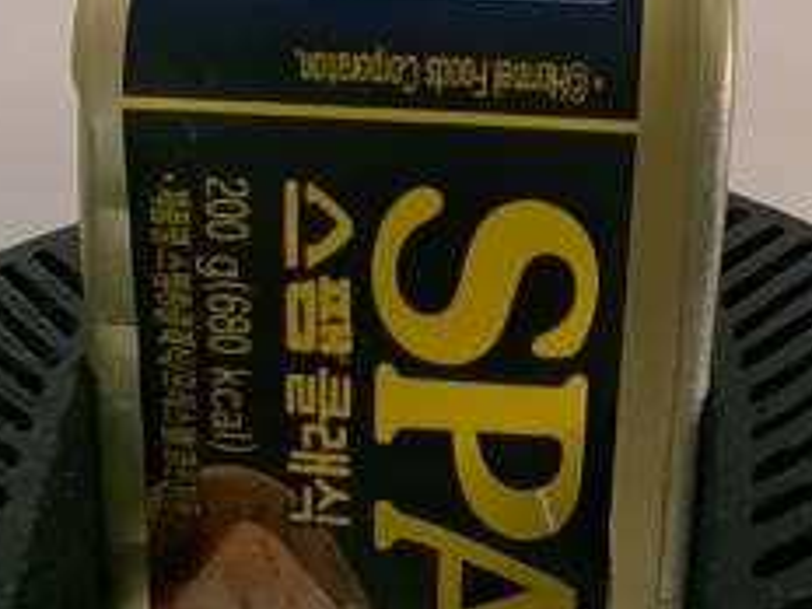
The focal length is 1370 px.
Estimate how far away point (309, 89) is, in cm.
9.7
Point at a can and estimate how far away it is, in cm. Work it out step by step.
Position in the image: (407, 148)
Edges: (103, 404), (698, 404)
Apparent size = 698 − 103 = 595 px
True size ≈ 4.5 cm
Distance from the camera = focal length × true size / apparent size = 1370 × 4.5 / 595 = 10.4 cm
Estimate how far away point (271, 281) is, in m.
0.101
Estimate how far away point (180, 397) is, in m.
0.104
